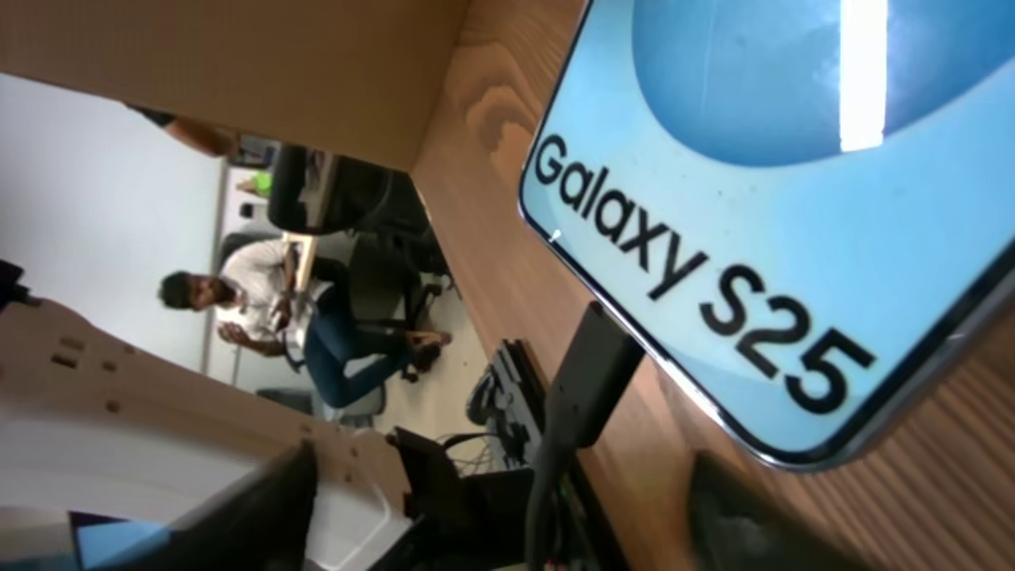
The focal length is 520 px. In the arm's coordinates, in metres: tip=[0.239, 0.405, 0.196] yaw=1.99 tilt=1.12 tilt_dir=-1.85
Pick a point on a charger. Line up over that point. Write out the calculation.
Charger: pixel (579, 389)
Where the gripper would land: (944, 427)
Offset right in the picture ~ 0.018 m (measured parallel to the ground, though from here the point appears left of the landing spot)
Offset up in the picture ~ 0.015 m
Picture right, in the arm's axes = (cos(yaw), sin(yaw)) = (cos(1.99), sin(1.99)) = (-0.407, 0.913)
Picture up, in the arm's axes = (-sin(yaw), cos(yaw)) = (-0.913, -0.407)
Move = offset right * picture right + offset up * picture up = 0.018 * (-0.407, 0.913) + 0.015 * (-0.913, -0.407) = (-0.021, 0.010) m
New position = tip + move = (0.239, 0.405) + (-0.021, 0.010) = (0.218, 0.415) m
Length of the move = sqrt((-0.021)**2 + 0.010**2) = 0.023 m
Lined up before moving (within 0.02 m)? 0.023 >= 0.02, so no
